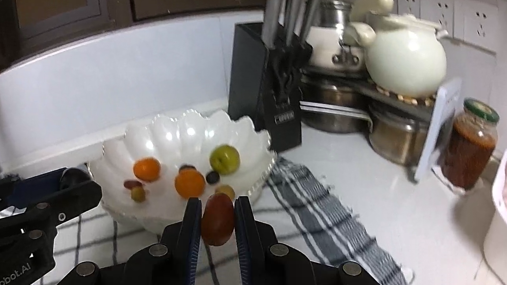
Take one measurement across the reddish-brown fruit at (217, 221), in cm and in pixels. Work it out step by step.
Physical size ≈ 2.8 cm
Opposite edges: (217, 192), (217, 246)
Size in pixels = 246 - 192 = 54 px
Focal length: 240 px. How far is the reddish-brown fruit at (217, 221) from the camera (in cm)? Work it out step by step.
Depth = focal length · physical size / size in pixels = 240 · 2.8 / 54 = 12.4 cm
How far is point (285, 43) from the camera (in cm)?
33.8
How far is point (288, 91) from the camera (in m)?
0.40
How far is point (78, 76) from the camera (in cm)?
41.2
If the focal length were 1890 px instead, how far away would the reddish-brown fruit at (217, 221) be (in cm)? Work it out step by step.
Depth = focal length · physical size / size in pixels = 1890 · 2.8 / 54 = 98.0 cm
